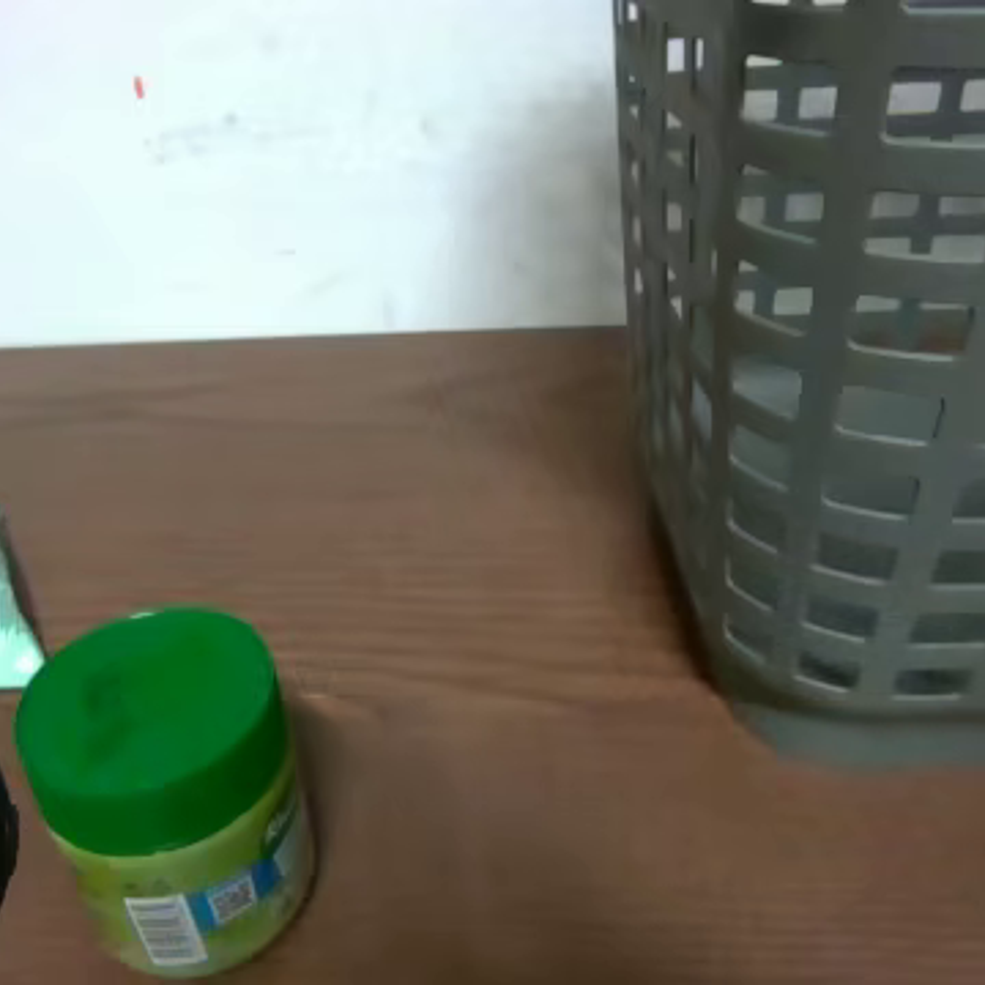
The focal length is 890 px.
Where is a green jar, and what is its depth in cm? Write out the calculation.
Position in the image: (149, 723)
Endpoints: (52, 834), (291, 755)
Size in pixels = √((291 − 52)² + (834 − 755)²) = 252 px
Real size ≈ 6.0 cm
Depth = focal length × real size / size in pixels = 890 × 6.0 / 252 = 21.2 cm
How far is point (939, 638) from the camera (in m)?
0.26
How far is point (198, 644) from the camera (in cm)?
24.3
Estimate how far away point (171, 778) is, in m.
0.21
